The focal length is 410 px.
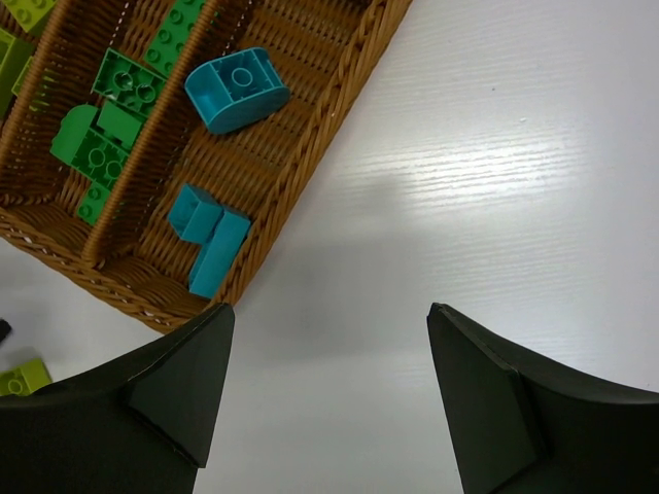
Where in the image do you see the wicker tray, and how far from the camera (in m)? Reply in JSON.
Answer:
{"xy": [299, 154], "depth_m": 0.252}

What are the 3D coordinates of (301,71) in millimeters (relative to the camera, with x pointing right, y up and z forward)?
(-26, 132, 296)

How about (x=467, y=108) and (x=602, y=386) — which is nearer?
(x=602, y=386)

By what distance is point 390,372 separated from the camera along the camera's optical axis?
0.326 m

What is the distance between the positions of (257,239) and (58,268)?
0.145 meters

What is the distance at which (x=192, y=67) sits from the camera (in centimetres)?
25.9

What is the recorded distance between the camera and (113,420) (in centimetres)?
6.8

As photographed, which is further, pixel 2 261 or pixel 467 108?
pixel 2 261

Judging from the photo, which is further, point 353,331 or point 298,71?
point 353,331

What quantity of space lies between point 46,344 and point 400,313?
31.5 centimetres

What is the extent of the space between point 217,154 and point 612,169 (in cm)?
28.9

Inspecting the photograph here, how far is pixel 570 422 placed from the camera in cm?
6.1

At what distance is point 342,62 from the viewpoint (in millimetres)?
240

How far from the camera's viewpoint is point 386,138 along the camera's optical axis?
0.300 metres

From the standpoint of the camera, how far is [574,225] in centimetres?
29.3

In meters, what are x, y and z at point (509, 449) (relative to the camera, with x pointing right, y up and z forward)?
(0.035, -0.040, 0.082)

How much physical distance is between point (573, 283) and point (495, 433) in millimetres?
254

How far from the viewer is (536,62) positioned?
280 mm
